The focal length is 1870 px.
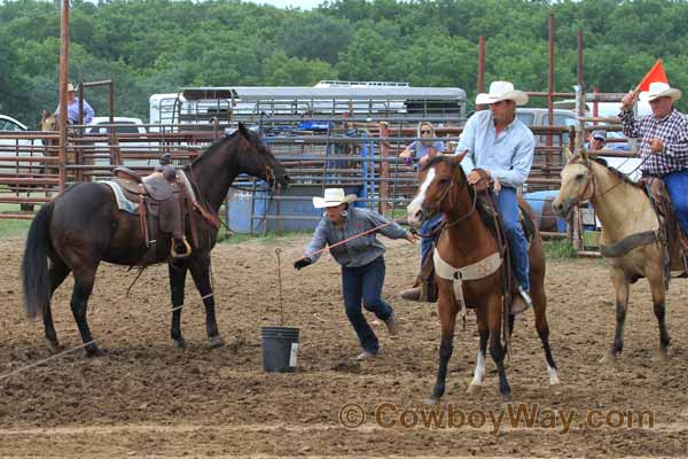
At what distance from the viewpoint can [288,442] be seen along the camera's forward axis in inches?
403

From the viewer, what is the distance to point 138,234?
15.5 meters

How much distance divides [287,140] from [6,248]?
179 inches

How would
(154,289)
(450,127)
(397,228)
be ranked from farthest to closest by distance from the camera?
1. (450,127)
2. (154,289)
3. (397,228)

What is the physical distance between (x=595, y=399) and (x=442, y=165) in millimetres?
1985

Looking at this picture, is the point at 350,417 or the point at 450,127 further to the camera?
the point at 450,127

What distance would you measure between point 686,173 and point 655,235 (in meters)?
0.71

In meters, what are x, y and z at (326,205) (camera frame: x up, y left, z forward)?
(0.18, 0.13, 14.22)

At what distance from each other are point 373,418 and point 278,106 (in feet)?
113

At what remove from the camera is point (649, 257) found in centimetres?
1521

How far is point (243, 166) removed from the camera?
17083 mm

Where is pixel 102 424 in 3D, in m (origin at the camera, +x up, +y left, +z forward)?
(-1.16, 1.44, 11.16)

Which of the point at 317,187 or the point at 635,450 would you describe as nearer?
the point at 635,450

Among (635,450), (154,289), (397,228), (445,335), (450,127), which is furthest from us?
(450,127)

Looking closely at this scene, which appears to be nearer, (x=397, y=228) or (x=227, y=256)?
(x=397, y=228)

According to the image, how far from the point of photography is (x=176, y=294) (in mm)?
16394

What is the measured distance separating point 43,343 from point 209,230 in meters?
1.74

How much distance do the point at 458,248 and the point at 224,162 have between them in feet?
17.6

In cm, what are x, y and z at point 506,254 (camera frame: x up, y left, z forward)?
(-16, -107, 1236)

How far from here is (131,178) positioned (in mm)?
16036

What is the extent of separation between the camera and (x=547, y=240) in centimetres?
2503

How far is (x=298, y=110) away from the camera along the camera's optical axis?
41375 mm

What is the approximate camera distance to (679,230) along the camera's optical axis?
1556 centimetres
